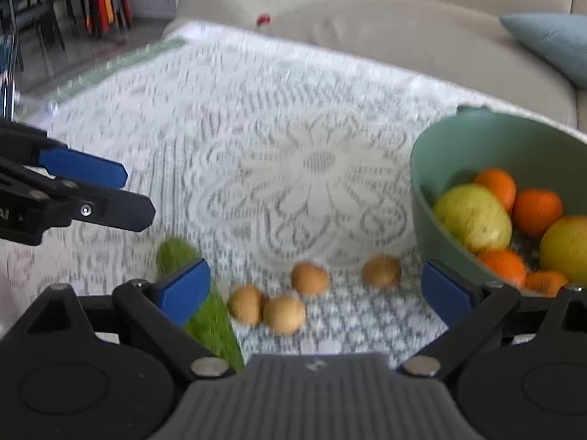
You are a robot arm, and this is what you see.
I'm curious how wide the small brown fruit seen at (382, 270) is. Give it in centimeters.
2.6 cm.
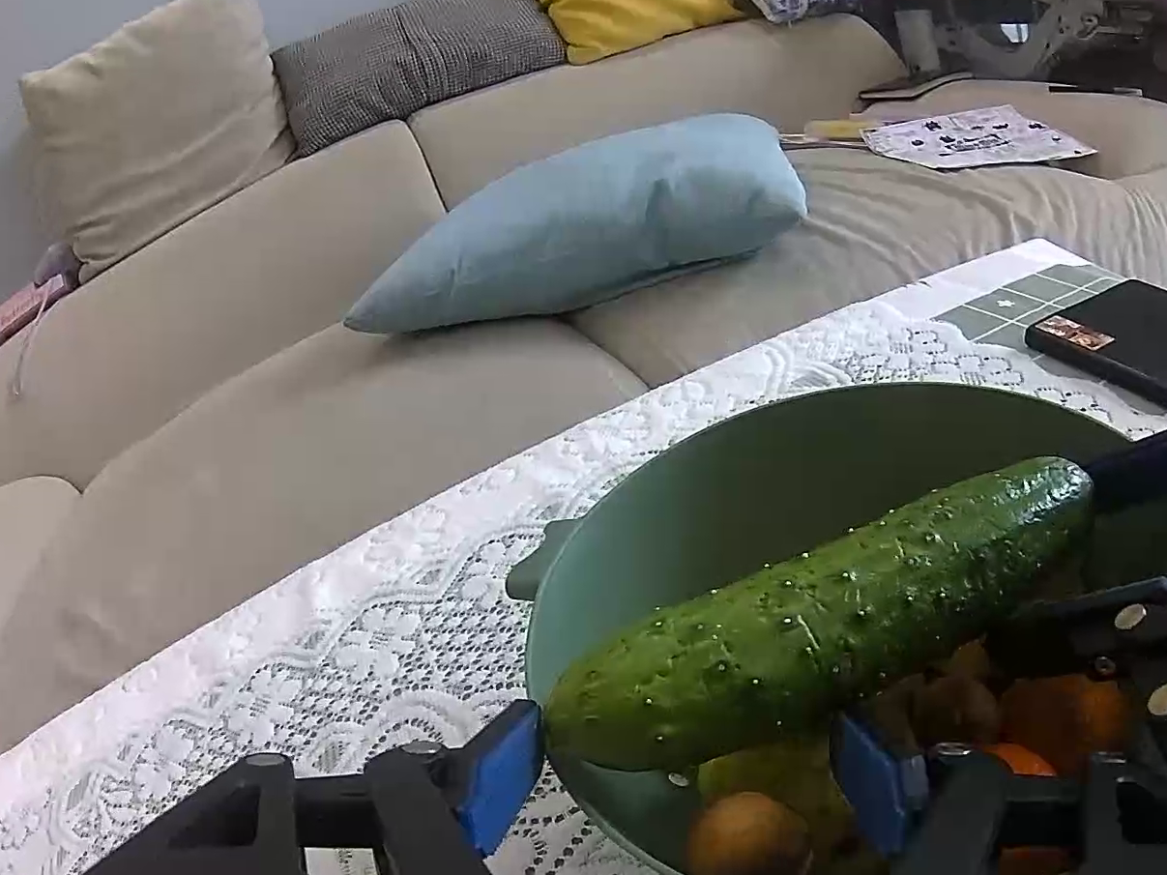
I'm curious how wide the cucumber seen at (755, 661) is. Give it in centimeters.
3.2 cm.
